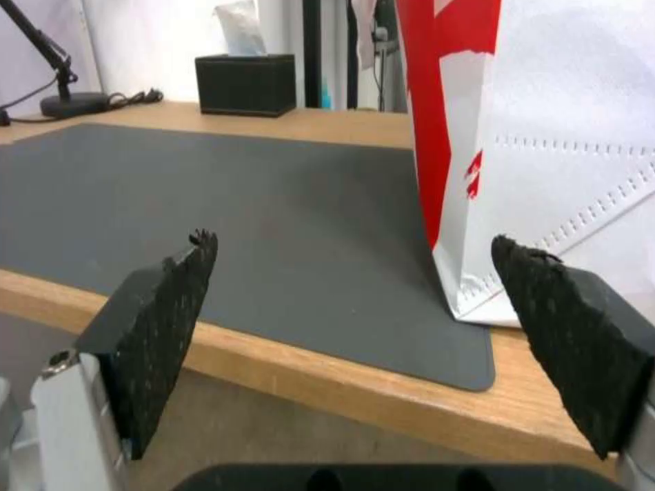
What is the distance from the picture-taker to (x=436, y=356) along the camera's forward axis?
0.707 feet

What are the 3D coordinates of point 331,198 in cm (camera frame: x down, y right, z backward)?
(-4.3, 0.5, -40.6)

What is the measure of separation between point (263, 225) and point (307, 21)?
28.16 inches

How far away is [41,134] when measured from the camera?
26.66 inches

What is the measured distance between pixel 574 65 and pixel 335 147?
0.410 m

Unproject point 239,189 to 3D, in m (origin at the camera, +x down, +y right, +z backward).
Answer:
(-0.054, -0.114, -0.432)

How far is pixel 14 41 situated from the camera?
3.186 feet

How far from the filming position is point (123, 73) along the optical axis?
99.7 centimetres

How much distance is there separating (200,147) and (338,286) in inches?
16.34

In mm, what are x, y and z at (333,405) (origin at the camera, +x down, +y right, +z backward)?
(77, 4, -216)

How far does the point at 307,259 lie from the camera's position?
304 millimetres

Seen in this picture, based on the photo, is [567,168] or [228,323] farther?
[228,323]

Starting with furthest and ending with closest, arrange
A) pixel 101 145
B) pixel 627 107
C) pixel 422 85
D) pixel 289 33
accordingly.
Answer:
pixel 289 33 → pixel 101 145 → pixel 422 85 → pixel 627 107

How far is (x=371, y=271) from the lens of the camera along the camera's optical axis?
288 millimetres

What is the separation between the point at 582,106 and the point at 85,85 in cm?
122.5

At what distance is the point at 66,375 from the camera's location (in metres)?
0.066

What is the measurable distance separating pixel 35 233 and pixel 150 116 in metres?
0.506

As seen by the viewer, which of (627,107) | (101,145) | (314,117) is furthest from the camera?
(314,117)

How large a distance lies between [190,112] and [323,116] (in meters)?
0.346

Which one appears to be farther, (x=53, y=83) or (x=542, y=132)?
(x=53, y=83)

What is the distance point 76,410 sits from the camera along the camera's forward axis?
0.205 feet

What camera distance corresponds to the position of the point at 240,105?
30.52 inches

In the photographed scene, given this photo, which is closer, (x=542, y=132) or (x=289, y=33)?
(x=542, y=132)
